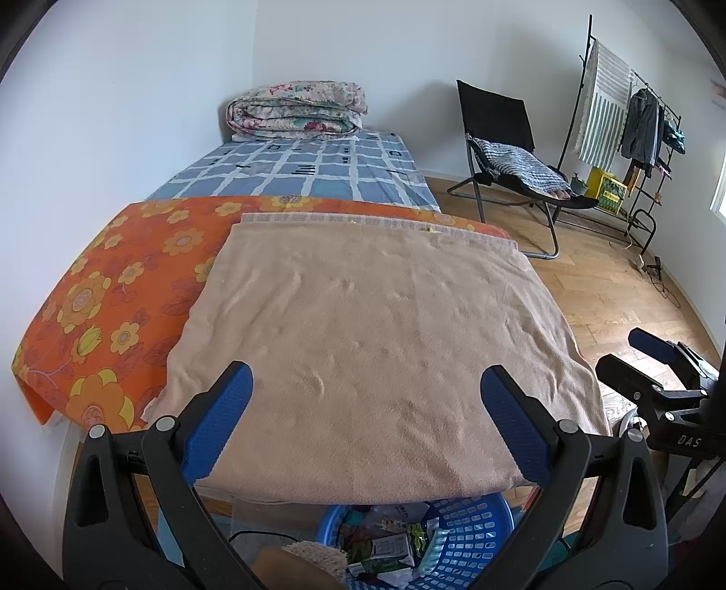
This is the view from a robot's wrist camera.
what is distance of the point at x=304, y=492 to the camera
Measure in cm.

22.2

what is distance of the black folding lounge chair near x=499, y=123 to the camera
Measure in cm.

137.8

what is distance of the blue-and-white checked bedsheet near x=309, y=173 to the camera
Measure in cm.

90.4

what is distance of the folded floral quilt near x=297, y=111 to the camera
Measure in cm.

120.3

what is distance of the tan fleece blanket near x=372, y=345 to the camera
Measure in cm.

36.4

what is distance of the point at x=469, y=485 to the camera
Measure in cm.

23.6

